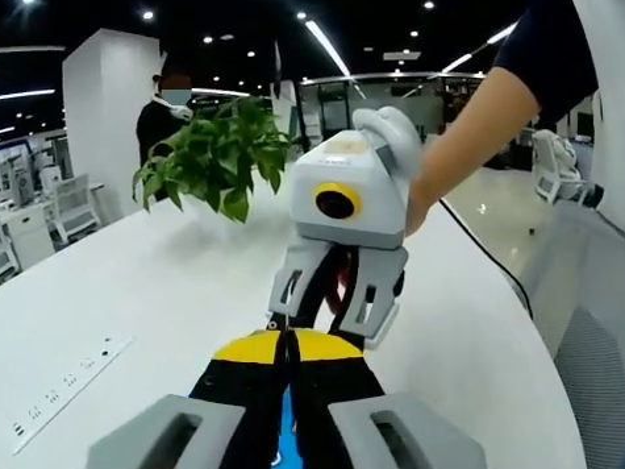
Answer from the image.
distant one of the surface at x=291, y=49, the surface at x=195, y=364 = The surface at x=291, y=49
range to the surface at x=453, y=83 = 16 feet
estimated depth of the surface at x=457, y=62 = 16 feet
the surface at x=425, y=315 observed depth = 1 foot
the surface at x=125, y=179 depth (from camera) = 8 feet
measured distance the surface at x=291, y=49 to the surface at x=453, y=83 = 12 feet
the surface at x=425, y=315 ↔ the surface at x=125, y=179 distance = 10 feet
